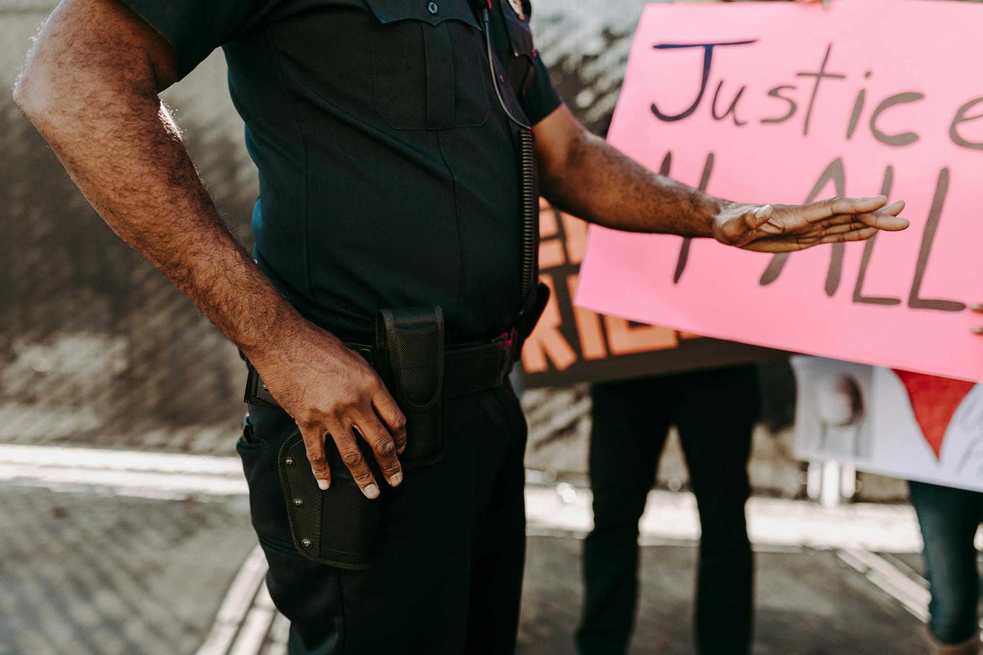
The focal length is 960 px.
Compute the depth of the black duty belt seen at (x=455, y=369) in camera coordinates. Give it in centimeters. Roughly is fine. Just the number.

119

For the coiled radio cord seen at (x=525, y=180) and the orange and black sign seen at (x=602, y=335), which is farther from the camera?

orange and black sign

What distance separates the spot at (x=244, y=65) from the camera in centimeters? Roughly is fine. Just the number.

112

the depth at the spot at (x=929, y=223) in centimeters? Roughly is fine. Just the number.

141

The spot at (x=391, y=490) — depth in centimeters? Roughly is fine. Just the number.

116

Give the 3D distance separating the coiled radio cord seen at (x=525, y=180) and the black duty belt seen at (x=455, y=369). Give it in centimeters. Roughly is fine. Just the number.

28

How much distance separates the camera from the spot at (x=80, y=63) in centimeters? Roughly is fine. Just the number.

98

